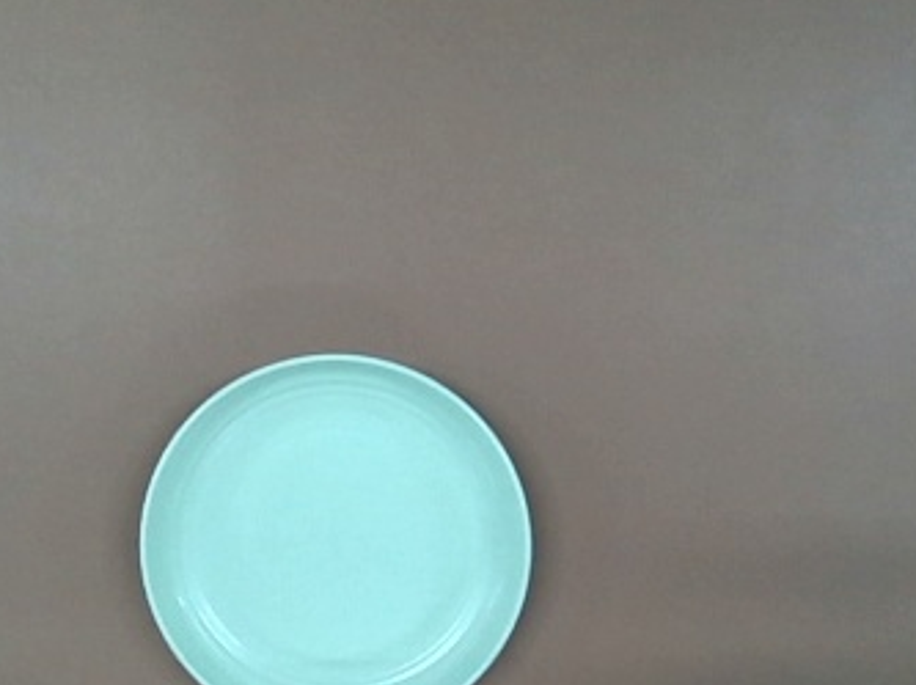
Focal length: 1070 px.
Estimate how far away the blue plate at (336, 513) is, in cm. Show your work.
Actual size: about 19.8 cm
Edge pixels: (141, 546), (529, 546)
Size in the image = 529 - 141 = 388 px
Distance from the camera = focal length * actual size / size in the image = 1070 * 19.8 / 388 = 54.6 cm
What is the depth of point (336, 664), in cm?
57.0
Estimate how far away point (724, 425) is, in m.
0.552
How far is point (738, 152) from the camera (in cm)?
53.4
